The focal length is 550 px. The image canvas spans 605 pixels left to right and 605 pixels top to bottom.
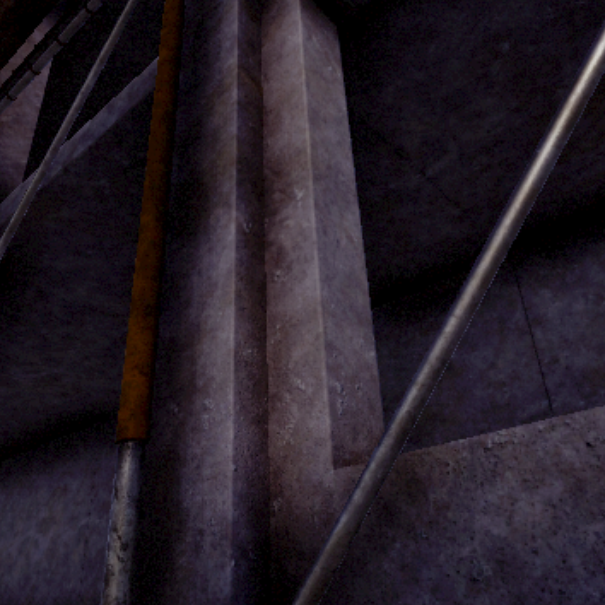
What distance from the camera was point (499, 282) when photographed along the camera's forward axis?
573 cm

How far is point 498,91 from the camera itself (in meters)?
3.73

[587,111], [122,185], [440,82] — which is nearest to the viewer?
[440,82]

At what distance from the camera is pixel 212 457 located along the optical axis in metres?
1.67

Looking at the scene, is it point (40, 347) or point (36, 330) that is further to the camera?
point (40, 347)

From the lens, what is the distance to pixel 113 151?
4.19 m

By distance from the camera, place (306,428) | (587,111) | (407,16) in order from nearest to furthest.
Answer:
(306,428), (407,16), (587,111)

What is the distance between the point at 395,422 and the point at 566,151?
4.06 meters

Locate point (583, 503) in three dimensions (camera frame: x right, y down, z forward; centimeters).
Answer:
(58, 41, 108)

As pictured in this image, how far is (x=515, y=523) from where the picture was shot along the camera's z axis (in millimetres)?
1163

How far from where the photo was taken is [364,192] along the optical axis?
15.5ft

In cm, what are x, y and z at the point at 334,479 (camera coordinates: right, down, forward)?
(9, 49, 153)

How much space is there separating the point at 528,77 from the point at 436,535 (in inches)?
134

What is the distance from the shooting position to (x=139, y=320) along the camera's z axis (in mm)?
1814

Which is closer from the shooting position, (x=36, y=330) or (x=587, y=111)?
(x=587, y=111)

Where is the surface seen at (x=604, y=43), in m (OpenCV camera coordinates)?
(0.61, -0.53, 1.04)

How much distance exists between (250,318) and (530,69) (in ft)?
9.62

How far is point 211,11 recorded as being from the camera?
270 cm

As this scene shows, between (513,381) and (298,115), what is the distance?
4.08 meters

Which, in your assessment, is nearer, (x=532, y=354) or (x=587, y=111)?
(x=587, y=111)

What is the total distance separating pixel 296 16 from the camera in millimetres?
2443

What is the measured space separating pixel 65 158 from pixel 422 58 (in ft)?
9.20

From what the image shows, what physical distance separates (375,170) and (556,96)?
1473 mm
